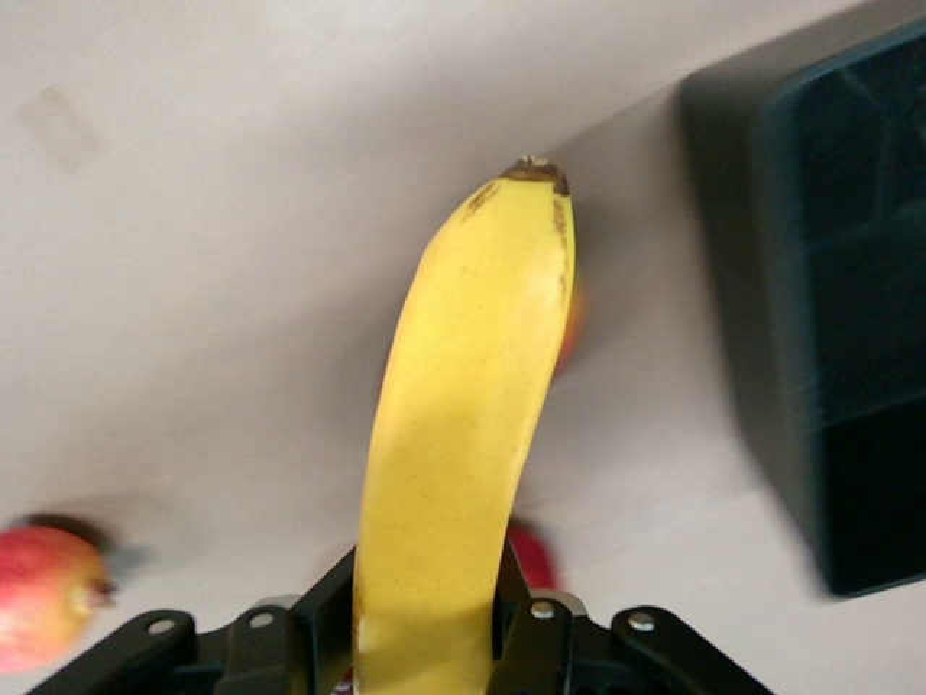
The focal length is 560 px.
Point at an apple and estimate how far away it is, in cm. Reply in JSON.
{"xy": [45, 594], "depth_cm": 30.6}
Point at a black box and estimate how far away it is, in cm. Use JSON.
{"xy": [825, 335], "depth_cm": 30.8}
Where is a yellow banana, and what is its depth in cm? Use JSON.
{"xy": [463, 433], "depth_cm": 11.1}
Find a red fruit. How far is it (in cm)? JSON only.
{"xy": [533, 552], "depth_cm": 34.6}
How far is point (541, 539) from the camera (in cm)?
37.3
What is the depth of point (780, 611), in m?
0.430
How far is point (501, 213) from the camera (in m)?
0.106
